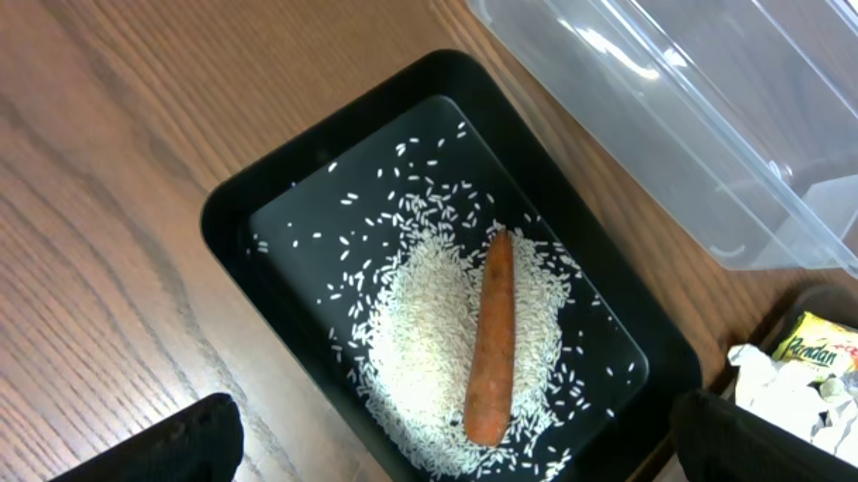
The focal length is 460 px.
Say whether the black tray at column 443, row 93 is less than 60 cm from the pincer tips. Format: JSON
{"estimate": true}
